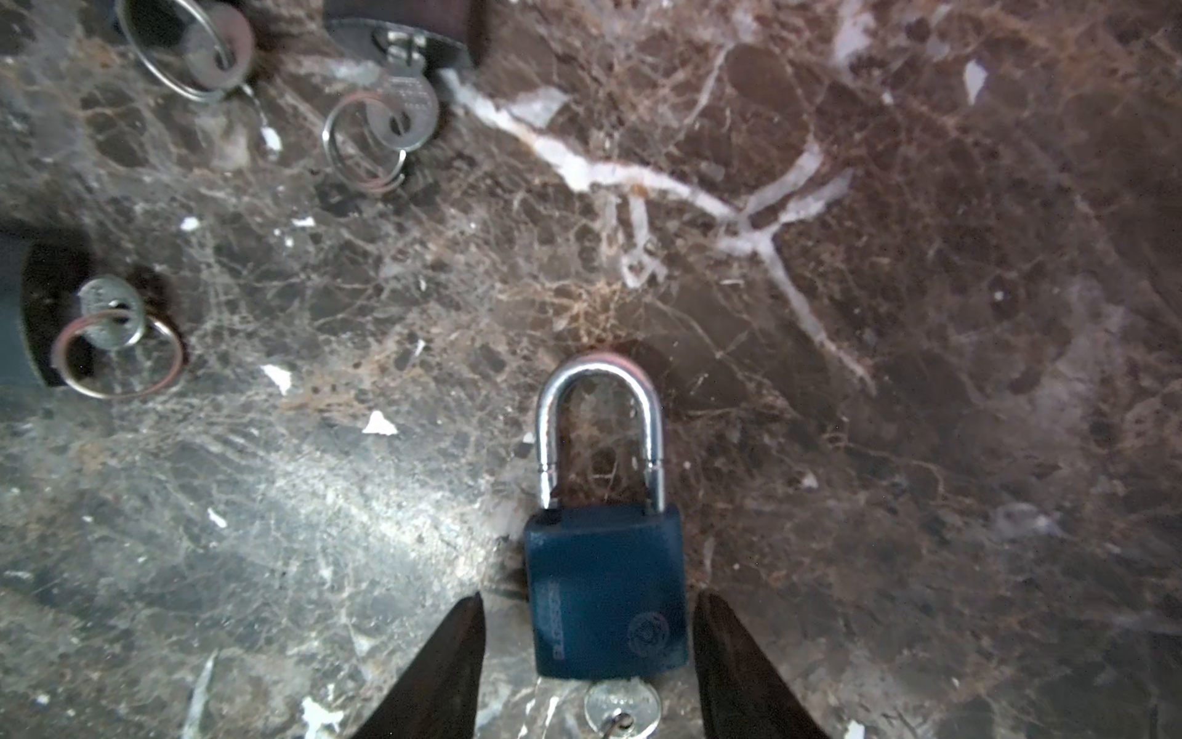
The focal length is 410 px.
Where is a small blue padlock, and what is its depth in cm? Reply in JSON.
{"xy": [605, 560], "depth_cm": 9.4}
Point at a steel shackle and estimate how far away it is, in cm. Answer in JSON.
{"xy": [597, 363], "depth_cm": 9.9}
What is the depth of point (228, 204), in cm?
10.2
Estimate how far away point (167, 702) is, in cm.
11.5
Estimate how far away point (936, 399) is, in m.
0.103
